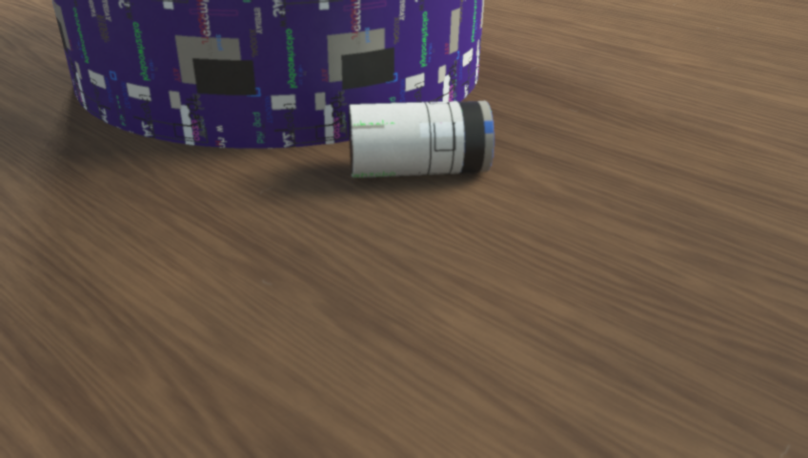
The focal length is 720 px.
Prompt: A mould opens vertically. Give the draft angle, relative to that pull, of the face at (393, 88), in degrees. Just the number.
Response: 0

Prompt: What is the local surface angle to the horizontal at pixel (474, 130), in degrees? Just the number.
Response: 54

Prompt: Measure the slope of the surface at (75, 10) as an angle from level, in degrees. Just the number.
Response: 90

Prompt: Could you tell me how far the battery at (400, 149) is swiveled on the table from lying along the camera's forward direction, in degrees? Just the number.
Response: 83

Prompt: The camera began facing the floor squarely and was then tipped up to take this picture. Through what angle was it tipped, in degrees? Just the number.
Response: 58

